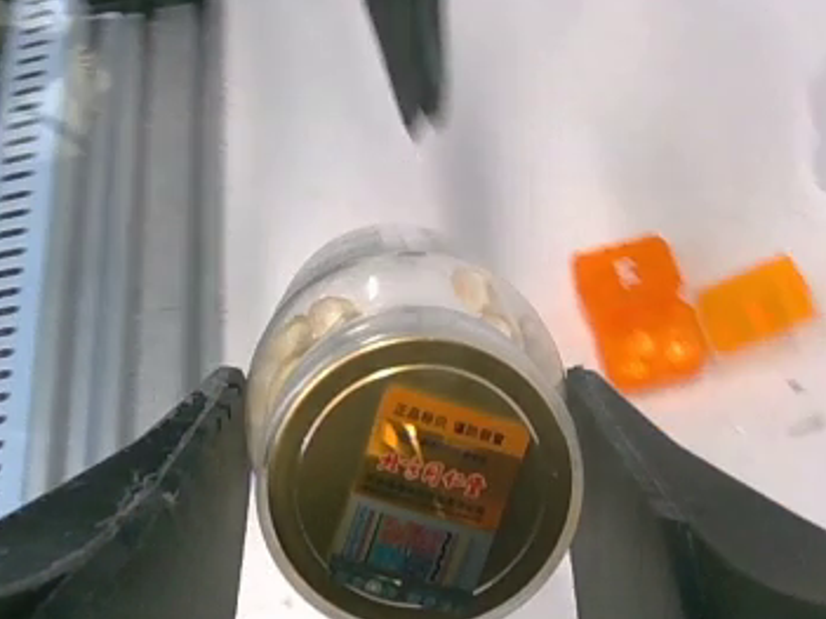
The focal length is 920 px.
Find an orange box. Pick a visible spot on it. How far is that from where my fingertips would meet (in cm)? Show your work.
Where the fingertips would meet: pixel (411, 390), depth ≈ 14.9 cm
Orange box: pixel (758, 304), depth ≈ 34.1 cm
Forward = object depth − fingertip depth = 34.1 − 14.9 = 19.2 cm
Right of the fingertips ≈ 12.8 cm
Down from the fingertips ≈ -0.9 cm
Total distance = √(forward² + right² + down²) = √(19.2² + 12.8² + (-0.9)²) = 23.1 cm
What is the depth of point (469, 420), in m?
0.112
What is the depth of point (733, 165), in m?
0.403
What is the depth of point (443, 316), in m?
0.117
